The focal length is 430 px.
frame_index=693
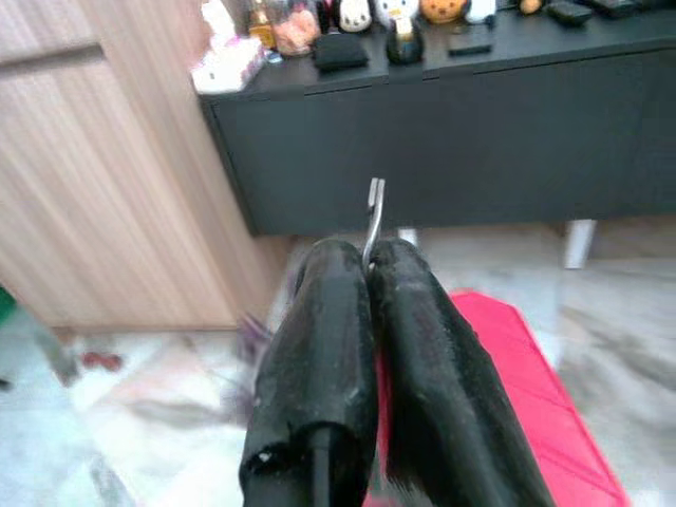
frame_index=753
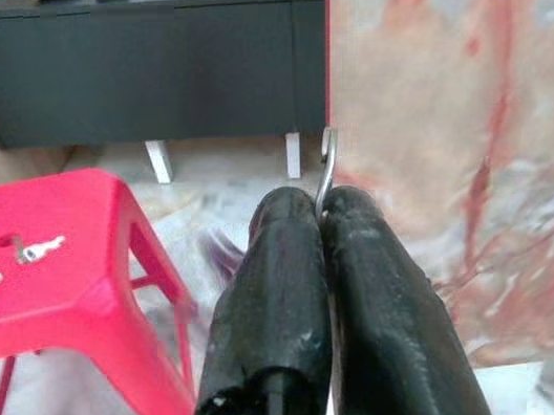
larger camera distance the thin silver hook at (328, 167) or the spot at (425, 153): The spot at (425, 153)
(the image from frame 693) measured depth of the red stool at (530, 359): 0.391m
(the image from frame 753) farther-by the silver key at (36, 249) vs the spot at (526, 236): 0.130m
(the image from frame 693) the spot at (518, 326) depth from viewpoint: 0.424m
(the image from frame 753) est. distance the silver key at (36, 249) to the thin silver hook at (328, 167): 0.521m
